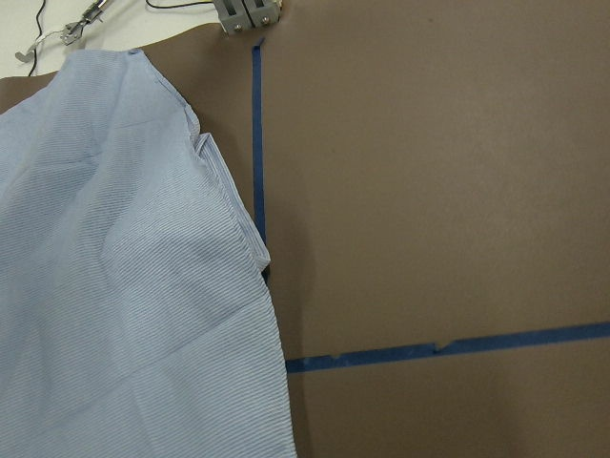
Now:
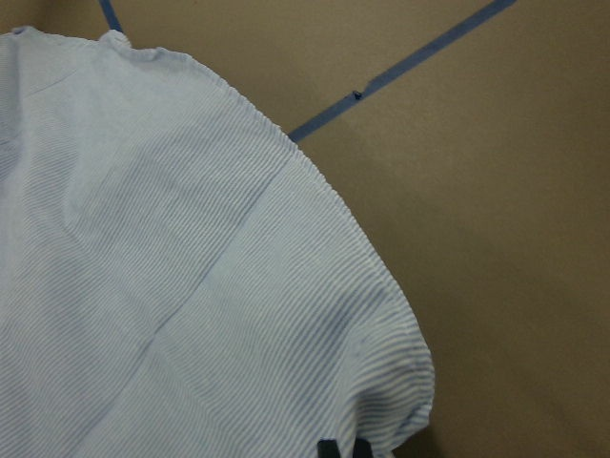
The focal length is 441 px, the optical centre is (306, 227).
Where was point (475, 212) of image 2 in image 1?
out of view
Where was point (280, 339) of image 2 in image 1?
out of view
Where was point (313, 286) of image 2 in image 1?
out of view
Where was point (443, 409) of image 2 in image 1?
out of view
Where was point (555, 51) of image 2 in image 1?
out of view
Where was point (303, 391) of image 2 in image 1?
out of view
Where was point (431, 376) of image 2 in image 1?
out of view
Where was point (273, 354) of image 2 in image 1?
out of view
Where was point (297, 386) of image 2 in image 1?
out of view
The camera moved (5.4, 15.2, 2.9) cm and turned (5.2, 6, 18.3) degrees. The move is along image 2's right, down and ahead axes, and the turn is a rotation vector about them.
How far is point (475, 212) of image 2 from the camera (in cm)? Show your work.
Same point in image 1: out of view, so can't triangulate
Estimated depth ≈ 22.5 cm
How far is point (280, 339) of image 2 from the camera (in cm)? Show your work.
Same point in image 1: out of view, so can't triangulate
Estimated depth ≈ 20.8 cm
